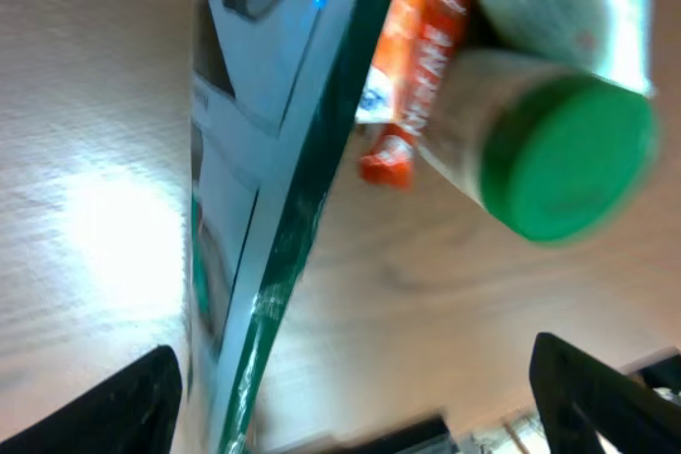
Operator: Relative to the claw's center line in the wrist camera, how far up or down is the orange snack packet @ (387, 163), in inches?
Robot: Nudge it 0.5 in up.
Operator: Tell me how far into the scene the orange snack packet @ (387, 163) sits, measured from the camera. (in inches)
Robot: The camera is 8.4 in from the orange snack packet @ (387, 163).
Operator: What side-to-side motion aligns the claw with the orange snack packet @ (387, 163), in inches?
Robot: For the orange snack packet @ (387, 163): 0.8 in right.
